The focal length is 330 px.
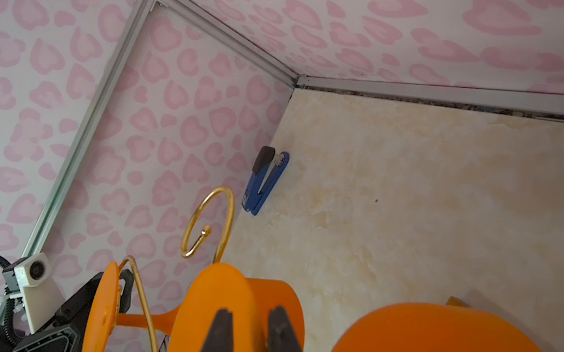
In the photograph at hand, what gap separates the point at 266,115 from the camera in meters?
0.872

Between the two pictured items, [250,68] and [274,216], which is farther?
[250,68]

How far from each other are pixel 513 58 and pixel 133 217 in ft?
2.504

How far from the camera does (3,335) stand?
0.409 m

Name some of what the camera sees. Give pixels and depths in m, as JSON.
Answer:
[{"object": "blue stapler", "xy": [265, 182], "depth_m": 0.734}]

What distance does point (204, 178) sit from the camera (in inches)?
33.10

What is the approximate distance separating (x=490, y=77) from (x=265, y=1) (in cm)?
33.1

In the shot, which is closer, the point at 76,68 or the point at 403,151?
the point at 403,151

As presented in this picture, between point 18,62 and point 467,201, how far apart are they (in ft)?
2.576

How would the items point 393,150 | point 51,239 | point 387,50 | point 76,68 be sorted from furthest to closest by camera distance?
point 51,239
point 76,68
point 393,150
point 387,50

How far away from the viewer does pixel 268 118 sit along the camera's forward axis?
87.7 centimetres

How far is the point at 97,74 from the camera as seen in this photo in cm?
64.8

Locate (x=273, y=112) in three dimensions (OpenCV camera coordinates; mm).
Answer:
(-26, -165, 879)

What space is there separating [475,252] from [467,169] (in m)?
0.093

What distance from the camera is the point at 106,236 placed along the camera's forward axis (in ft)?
2.500

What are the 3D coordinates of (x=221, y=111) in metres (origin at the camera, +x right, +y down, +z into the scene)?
(-0.155, -0.156, 0.808)

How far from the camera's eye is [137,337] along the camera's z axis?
869 millimetres

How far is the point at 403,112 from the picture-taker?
1.749 feet
